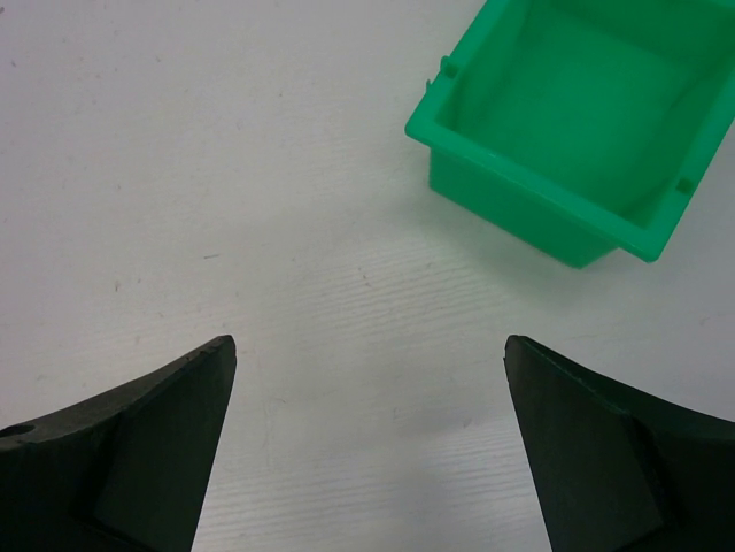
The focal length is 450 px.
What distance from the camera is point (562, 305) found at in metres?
0.249

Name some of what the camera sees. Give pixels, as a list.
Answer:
- bin [511,198]

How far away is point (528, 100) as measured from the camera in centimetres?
27.0

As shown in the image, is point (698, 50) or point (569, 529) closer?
point (569, 529)

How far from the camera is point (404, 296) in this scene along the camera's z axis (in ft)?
0.845

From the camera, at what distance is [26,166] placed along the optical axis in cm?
29.5

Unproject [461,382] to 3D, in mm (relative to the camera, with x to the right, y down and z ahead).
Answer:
(46, 54, 246)

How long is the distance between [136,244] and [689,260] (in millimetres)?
324

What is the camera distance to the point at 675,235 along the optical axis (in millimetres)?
250

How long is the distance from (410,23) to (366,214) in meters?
0.131

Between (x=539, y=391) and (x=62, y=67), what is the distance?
36.5 cm

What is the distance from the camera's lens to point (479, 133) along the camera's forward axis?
10.58 inches

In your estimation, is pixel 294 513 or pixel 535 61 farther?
pixel 535 61

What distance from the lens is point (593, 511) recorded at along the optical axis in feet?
0.301

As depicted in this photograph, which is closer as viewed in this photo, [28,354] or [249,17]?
[28,354]

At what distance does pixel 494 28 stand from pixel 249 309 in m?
0.193

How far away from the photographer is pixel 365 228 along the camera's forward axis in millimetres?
267

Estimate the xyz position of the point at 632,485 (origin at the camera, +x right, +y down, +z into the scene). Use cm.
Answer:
(4.5, 3.5, 7.8)
